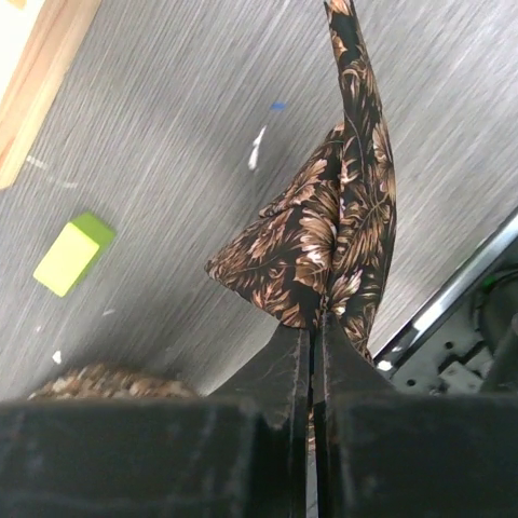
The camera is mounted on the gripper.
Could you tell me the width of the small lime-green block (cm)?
2.7 cm
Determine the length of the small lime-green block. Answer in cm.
5.6 cm
